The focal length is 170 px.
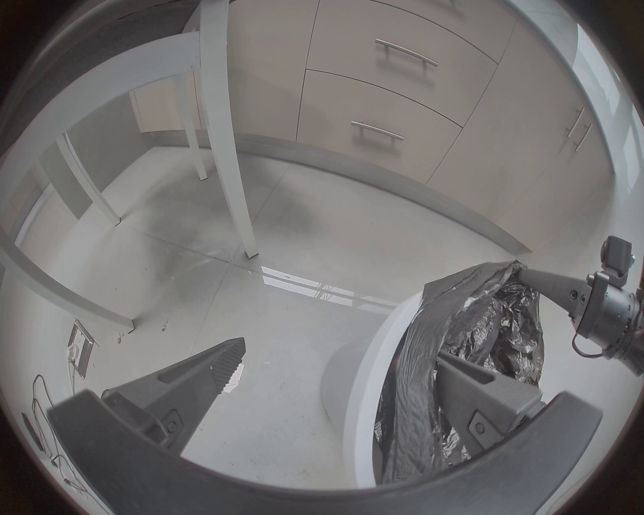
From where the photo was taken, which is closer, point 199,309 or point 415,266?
point 199,309

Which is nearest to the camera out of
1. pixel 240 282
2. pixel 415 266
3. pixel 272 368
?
pixel 272 368

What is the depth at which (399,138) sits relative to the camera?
15.55 inches

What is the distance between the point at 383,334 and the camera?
11.0cm

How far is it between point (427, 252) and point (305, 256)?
38.7cm

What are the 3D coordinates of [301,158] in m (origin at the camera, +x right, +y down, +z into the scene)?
(-0.074, -0.371, 0.588)

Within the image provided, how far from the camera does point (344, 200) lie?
54.4 cm

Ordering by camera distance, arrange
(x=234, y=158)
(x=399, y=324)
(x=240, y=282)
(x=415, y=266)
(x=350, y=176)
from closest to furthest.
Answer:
(x=399, y=324), (x=234, y=158), (x=240, y=282), (x=415, y=266), (x=350, y=176)

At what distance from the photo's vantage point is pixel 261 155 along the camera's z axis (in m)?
0.602

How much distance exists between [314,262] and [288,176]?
34.3cm

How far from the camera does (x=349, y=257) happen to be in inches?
17.09

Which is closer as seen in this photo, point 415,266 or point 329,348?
point 329,348

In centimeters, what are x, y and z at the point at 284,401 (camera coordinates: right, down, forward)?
(-6.6, 25.5, 25.2)

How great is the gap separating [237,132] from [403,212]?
2.140ft

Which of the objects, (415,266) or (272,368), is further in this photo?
(415,266)

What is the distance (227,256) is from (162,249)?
18.8cm

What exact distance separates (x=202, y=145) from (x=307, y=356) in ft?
2.888

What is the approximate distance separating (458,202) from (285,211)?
0.647 m

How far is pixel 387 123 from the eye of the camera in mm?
388

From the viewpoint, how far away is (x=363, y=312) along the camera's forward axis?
1.207 ft

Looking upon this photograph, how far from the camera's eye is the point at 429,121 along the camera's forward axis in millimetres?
345

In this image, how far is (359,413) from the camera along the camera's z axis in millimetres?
75

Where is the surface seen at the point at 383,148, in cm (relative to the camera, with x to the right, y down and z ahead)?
(18.6, -32.8, 45.0)
